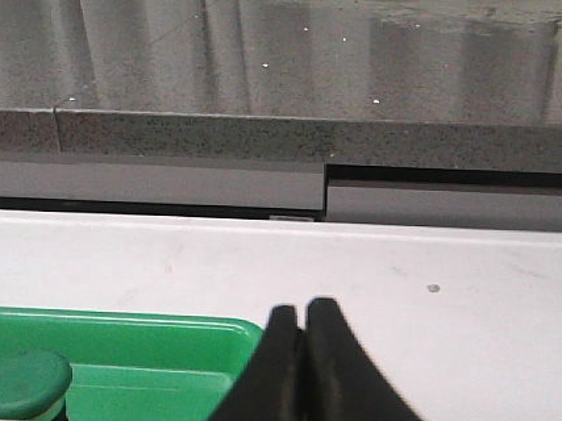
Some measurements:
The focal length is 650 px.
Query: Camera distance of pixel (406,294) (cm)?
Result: Approximately 46.9 centimetres
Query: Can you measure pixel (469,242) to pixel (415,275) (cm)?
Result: Approximately 7.1 centimetres
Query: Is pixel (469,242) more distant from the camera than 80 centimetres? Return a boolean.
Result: False
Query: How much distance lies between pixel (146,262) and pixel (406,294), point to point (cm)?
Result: Approximately 20.0 centimetres
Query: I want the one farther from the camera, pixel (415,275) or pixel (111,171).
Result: Pixel (111,171)
